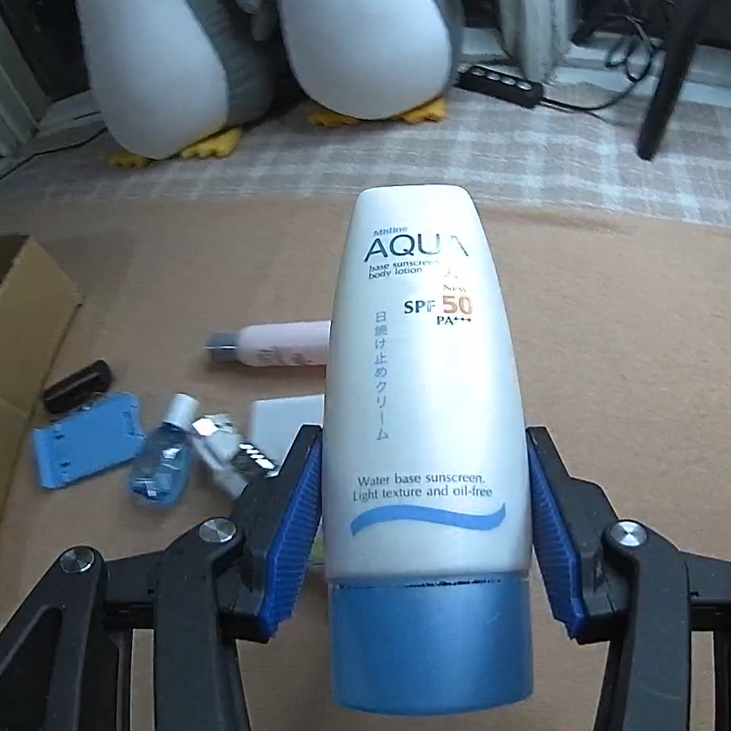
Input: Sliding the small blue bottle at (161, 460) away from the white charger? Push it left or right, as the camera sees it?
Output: Left.
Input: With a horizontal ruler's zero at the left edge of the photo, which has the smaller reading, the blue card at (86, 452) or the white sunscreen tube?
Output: The blue card.
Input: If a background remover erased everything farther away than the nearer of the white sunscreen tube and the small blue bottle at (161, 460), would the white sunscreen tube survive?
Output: Yes.
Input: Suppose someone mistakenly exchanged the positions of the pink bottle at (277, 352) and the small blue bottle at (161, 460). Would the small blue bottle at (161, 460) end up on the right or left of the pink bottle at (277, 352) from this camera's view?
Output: Right.
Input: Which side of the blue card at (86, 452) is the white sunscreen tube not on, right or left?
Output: Left.
